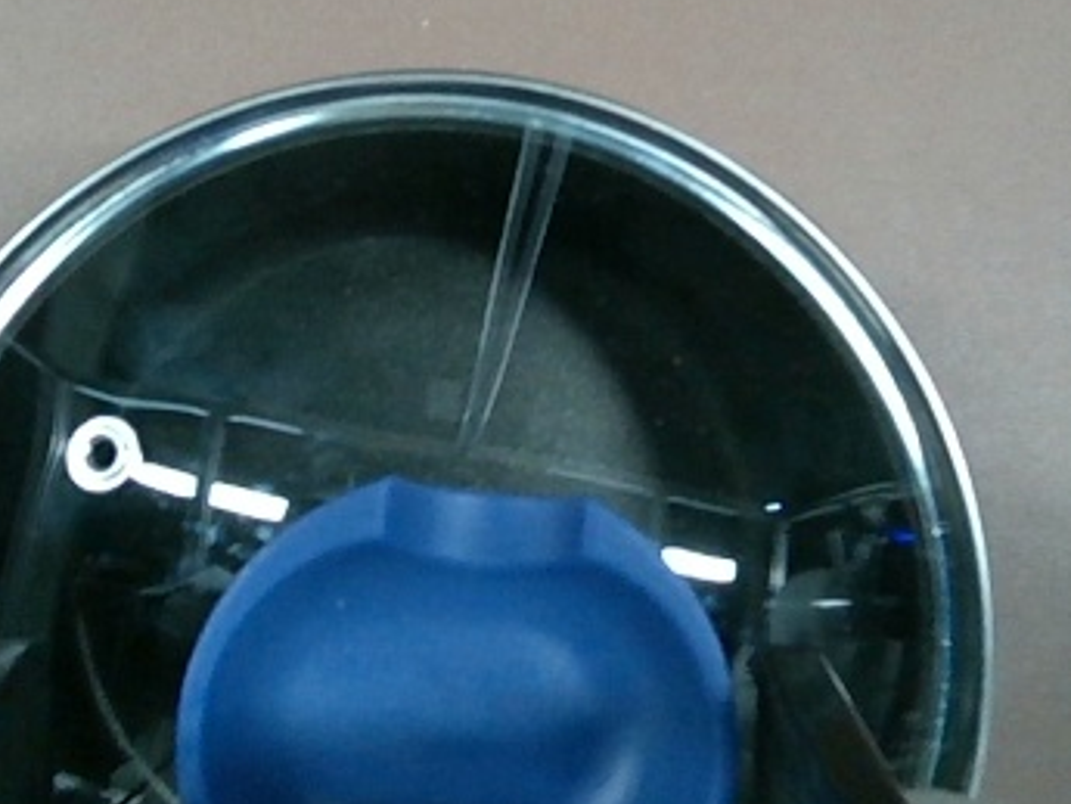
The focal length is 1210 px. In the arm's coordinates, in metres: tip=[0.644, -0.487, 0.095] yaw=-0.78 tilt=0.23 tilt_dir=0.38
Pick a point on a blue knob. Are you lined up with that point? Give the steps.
Blue knob: pixel (457, 731)
Where the gripper would land: (406, 716)
Offset right in the image ≈ 0.005 m
Offset up in the image ≈ 0.008 m
Image right, in the arm's axes = (cos(yaw), sin(yaw)) = (cos(-0.78), sin(-0.78)) = (0.711, -0.703)
Image up, in the arm's axes = (-sin(yaw), cos(yaw)) = (0.703, 0.711)
Move = offset right × image right + offset up × image up = 0.005 × (0.711, -0.703) + 0.008 × (0.703, 0.711) = (0.009, 0.002) m
Goal = tip + move = (0.644, -0.487) + (0.009, 0.002) = (0.653, -0.485) m
Distance to move = √(0.009² + 0.002²) = 0.009 m
Lined up (within 0.02 m)? 0.009 < 0.02, so yes
